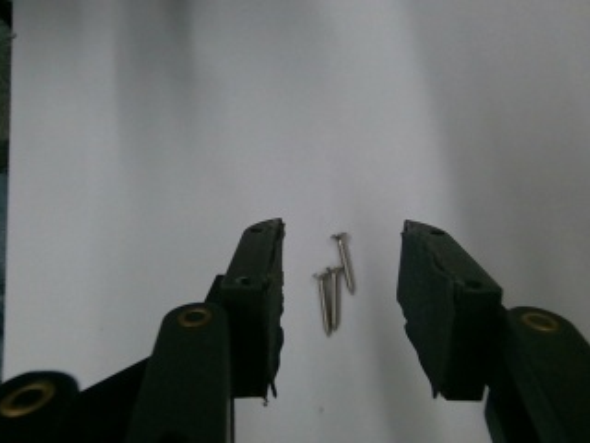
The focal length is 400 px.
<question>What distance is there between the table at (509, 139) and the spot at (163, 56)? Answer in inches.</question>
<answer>6.8 inches.</answer>
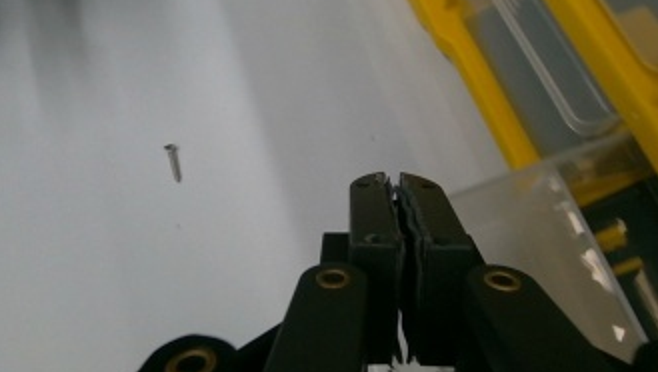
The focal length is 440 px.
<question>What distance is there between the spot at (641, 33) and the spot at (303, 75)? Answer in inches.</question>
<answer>7.7 inches.</answer>
